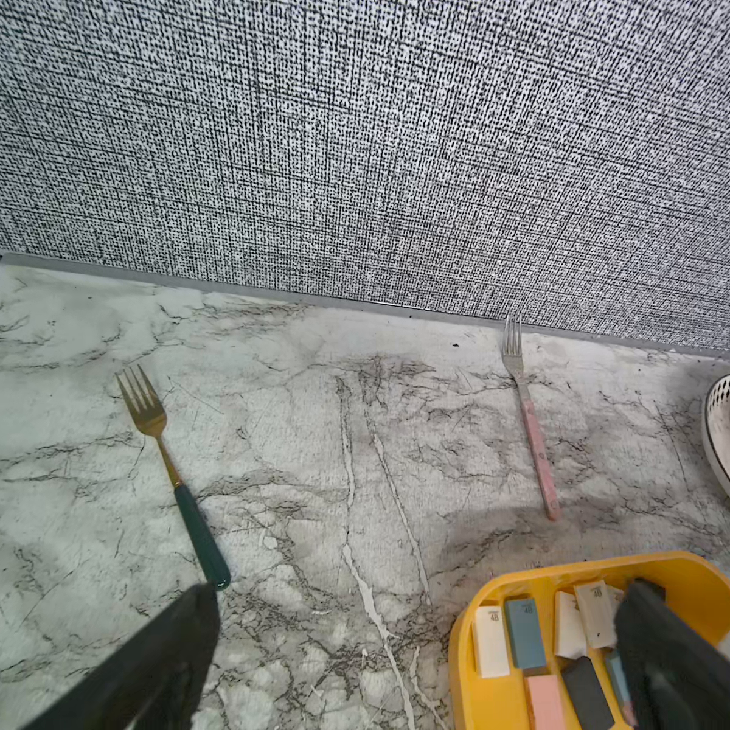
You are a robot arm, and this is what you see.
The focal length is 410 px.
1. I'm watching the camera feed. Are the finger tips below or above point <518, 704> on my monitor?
In the photo, the finger tips are above point <518, 704>.
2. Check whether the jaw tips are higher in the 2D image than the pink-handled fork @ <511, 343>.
No.
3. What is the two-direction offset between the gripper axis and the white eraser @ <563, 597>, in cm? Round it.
The sideways and vertical offset from the gripper's axis to the white eraser @ <563, 597> is 13 cm to the right and 22 cm down.
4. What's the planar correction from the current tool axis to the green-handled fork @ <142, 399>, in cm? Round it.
To center the green-handled fork @ <142, 399> on the tool axis, the gripper moves 23 cm to the left and 9 cm down.
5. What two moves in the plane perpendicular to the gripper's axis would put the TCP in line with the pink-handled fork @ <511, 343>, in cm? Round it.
The in-plane displacement from the gripper axis to the pink-handled fork @ <511, 343> amounts to 12 cm to the right and 10 cm down.
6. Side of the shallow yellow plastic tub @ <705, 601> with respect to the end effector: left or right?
Right for the shallow yellow plastic tub @ <705, 601>.
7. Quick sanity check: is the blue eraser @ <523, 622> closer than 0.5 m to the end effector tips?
Yes
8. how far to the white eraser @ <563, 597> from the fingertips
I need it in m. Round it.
Estimated at 0.29 m.
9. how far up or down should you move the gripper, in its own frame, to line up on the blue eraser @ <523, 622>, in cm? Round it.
The up/down move of the end effector in its own frame that lines it up with the blue eraser @ <523, 622> is 21 cm down.
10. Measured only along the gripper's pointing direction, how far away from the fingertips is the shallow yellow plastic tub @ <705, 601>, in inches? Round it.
Still 6 in.
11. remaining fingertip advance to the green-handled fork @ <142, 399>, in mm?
240 mm from the fingertips.
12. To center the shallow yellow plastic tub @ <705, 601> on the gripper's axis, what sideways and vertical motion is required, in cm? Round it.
Move 25 cm to the right and 23 cm down.
